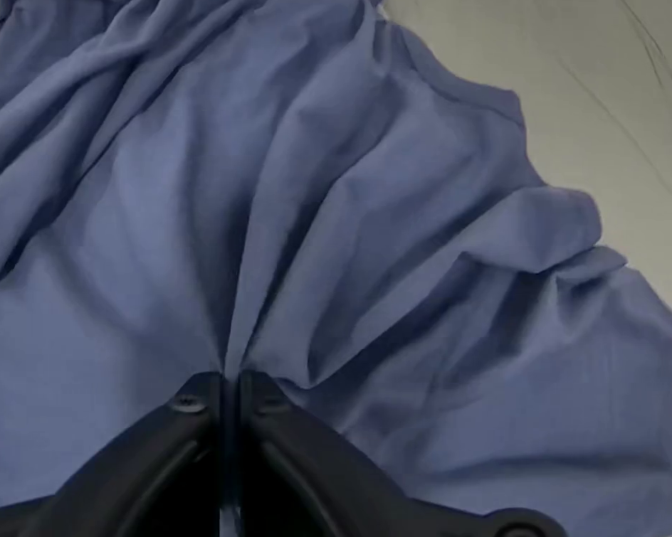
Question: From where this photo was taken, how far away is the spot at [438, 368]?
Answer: 17.1 centimetres

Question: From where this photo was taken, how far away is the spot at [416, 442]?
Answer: 16.1 centimetres

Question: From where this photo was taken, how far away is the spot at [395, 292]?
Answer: 16.7 centimetres

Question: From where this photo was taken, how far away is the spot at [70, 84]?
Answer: 14.6 centimetres

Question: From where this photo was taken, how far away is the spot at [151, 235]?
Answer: 14.3 centimetres

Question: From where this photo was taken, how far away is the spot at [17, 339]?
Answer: 12.3 centimetres

